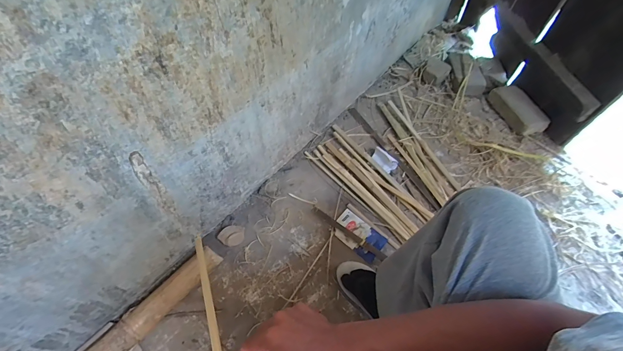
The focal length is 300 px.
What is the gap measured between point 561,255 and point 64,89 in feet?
3.743

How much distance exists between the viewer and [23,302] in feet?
1.689

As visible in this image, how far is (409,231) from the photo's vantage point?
833 millimetres

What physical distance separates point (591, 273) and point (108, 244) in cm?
117.0

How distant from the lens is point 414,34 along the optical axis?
132.5cm

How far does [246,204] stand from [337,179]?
29.2 centimetres

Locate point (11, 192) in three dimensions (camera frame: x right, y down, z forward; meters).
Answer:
(-0.410, 0.024, 0.412)

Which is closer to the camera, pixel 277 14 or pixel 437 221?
pixel 437 221

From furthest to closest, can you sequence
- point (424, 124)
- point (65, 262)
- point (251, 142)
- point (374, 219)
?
point (424, 124) > point (374, 219) > point (251, 142) > point (65, 262)

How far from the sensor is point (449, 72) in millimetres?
1206

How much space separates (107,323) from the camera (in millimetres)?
720

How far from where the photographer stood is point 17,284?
49.0cm

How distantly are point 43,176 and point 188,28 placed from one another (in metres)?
0.304

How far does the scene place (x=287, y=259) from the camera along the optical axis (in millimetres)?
826

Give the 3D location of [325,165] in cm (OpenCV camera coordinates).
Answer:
(4.5, -3.1, 97.9)

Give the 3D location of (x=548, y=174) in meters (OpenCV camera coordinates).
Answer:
(0.758, -0.004, 0.964)

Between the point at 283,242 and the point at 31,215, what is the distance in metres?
0.543

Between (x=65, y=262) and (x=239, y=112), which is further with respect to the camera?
(x=239, y=112)

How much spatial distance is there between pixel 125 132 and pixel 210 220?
395 mm

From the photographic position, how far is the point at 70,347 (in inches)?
26.19

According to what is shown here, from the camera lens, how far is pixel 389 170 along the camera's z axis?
0.965 meters

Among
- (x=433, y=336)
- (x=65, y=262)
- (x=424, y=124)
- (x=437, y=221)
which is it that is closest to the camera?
(x=433, y=336)

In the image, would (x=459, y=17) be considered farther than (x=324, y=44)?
Yes
